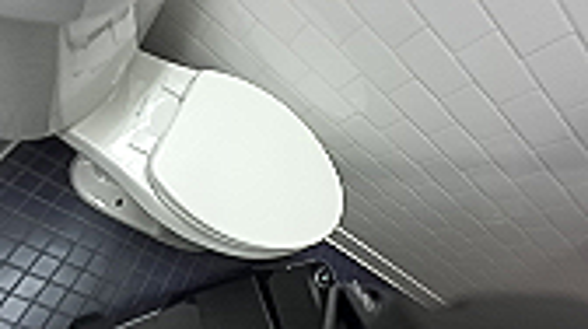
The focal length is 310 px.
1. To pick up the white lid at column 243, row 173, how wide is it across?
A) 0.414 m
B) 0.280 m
A
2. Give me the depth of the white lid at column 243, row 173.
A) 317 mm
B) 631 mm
B
